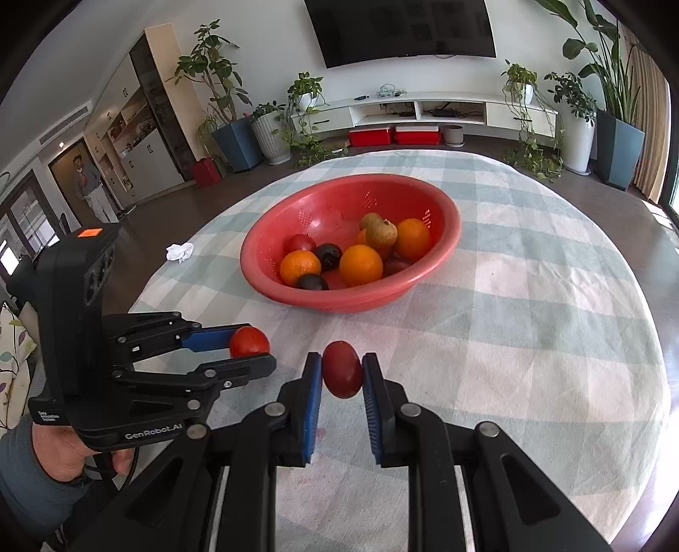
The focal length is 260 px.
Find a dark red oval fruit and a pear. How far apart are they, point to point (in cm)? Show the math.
Dark red oval fruit: at (343, 372), depth ≈ 11.2 cm
Pear: at (380, 234), depth ≈ 20.8 cm
Offset in the image plane ≈ 9.0 cm
Depth offset = 20.8 - 11.2 = 9.6 cm
Straight-line distance = √(offset in the image plane² + depth offset²) = √(9.0² + 9.6²) = 13.2 cm
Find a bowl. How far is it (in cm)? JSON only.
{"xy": [329, 209], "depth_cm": 29.5}
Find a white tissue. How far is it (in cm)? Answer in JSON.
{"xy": [180, 254], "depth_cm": 35.3}
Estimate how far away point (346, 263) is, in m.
0.218
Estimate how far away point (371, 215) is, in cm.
27.2
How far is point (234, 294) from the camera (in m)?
0.276
